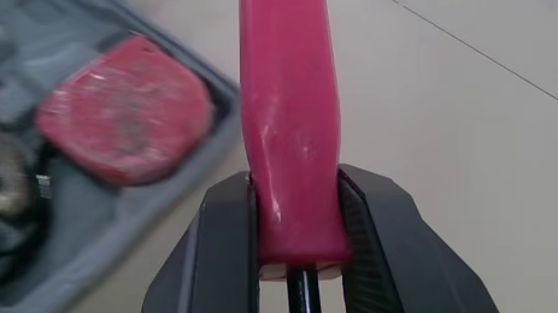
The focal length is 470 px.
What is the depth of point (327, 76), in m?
0.100
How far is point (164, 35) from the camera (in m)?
0.197
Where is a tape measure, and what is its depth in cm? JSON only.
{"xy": [123, 111], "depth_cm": 17.3}
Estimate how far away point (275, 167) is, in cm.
9.0
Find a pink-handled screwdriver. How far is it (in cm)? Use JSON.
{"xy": [287, 94], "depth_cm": 9.7}
